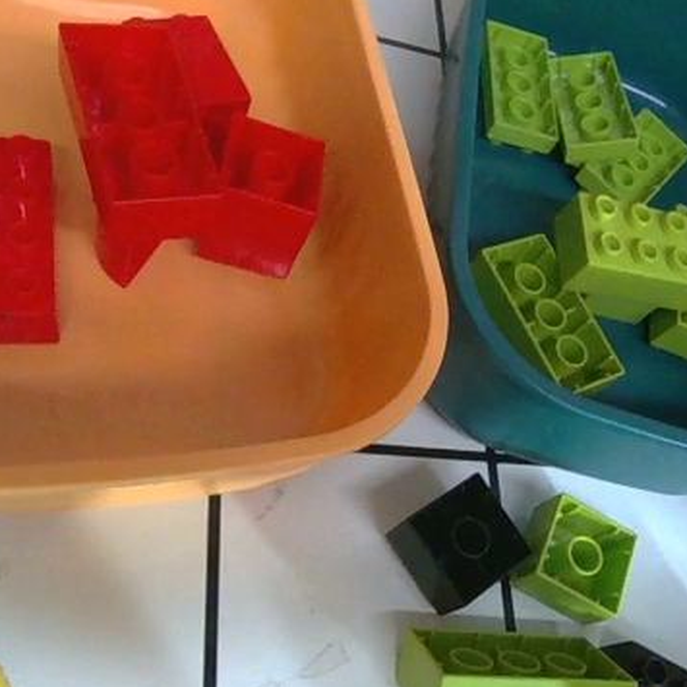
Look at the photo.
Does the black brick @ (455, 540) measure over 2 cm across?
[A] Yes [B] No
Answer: A
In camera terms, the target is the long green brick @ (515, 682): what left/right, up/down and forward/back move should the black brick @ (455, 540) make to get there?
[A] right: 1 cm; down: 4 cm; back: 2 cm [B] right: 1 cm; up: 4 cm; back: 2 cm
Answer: A
